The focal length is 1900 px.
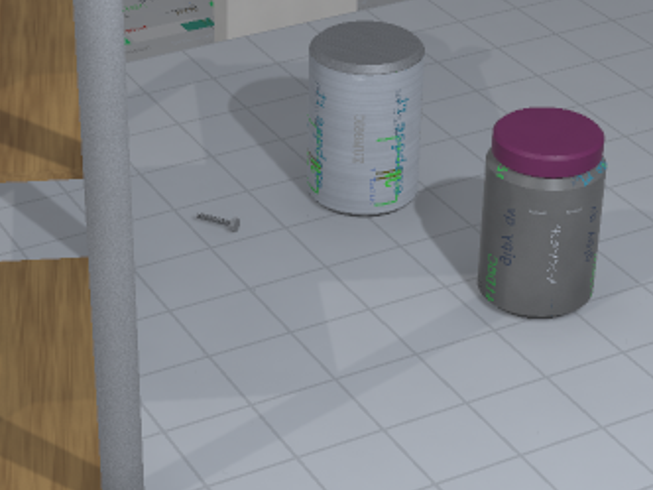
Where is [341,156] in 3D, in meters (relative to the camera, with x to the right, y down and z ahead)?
(0.009, -0.057, 1.222)

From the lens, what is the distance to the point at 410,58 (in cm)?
120.0

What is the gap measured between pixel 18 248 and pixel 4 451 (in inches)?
8.64

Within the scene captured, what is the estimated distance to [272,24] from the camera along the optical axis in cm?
276.4

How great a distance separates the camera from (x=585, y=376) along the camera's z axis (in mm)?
1096

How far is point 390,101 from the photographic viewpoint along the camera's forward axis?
1201 mm

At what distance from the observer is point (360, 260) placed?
3.937 ft

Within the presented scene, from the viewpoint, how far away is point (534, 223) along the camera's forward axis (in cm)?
110.6

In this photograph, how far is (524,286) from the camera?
1129 mm

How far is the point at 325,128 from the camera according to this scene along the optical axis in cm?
121.9

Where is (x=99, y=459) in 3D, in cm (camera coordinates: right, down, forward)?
(-12.2, 11.5, 101.2)
